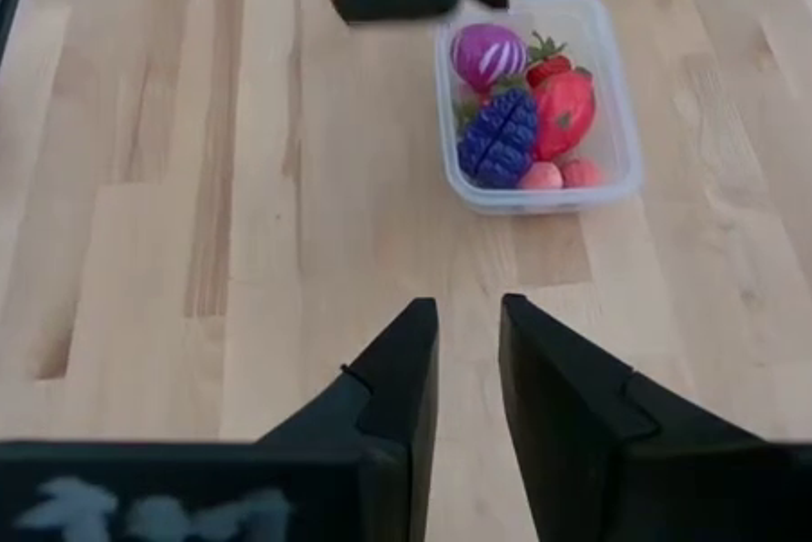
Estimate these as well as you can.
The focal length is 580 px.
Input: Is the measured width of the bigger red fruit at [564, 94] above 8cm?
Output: Nope
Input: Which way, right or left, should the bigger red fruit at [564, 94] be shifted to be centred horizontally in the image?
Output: left
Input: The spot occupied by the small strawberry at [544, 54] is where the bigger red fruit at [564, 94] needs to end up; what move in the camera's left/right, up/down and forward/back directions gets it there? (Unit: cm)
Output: 0.3 left; 3.8 up; 4.0 forward
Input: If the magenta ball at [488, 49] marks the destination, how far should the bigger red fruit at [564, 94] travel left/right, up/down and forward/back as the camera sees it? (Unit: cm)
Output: 4.7 left; 3.4 up; 1.7 forward
